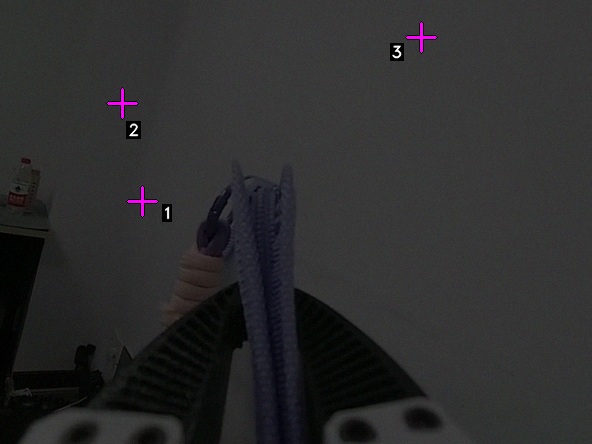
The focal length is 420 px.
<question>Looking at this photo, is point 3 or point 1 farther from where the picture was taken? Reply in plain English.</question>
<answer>I'd go with point 1.</answer>
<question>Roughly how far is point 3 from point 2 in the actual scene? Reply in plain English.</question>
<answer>Approximately 109.6 cm.</answer>
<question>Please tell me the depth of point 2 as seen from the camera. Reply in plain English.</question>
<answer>Estimated at 139.5 cm.</answer>
